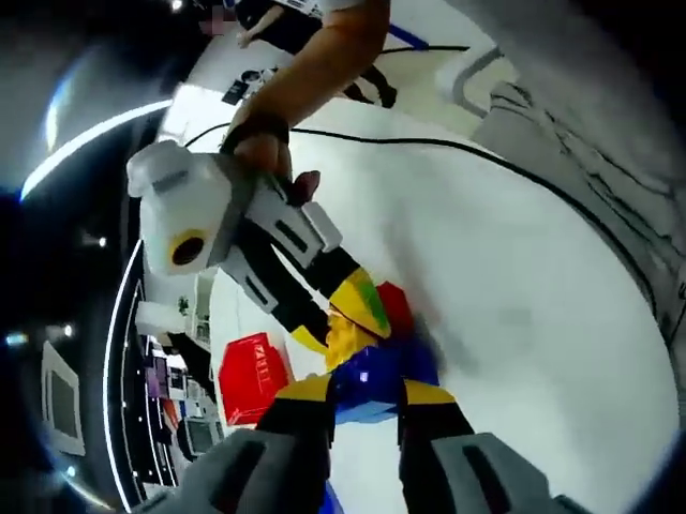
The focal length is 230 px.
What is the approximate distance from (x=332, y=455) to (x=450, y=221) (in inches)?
11.18

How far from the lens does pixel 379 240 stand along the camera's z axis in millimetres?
217

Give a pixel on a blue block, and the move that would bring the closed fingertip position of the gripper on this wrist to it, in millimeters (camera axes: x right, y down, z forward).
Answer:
(370, 380), offset (9, 4, -17)

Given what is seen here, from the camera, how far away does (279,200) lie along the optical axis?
127mm

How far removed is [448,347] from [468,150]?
6.26 inches

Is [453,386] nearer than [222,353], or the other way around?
[453,386]

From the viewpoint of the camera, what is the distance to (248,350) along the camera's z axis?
1.018ft

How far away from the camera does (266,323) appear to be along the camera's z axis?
0.389 metres

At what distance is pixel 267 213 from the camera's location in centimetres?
13.2

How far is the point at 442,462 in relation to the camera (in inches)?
1.75

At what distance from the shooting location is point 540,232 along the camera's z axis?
111 mm

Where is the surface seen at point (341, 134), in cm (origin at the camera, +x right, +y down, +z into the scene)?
(-2.7, -21.9, 30.9)

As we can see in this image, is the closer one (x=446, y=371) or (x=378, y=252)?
(x=446, y=371)

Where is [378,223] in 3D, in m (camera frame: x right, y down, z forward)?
(0.020, -0.050, 0.222)

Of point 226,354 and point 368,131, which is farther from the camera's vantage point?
point 226,354

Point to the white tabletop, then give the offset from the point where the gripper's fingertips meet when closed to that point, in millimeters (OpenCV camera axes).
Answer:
[515,300], offset (103, -34, -4)

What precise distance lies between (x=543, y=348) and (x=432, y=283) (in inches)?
3.83

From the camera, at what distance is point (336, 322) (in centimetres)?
16.0

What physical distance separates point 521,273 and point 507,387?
0.074 m
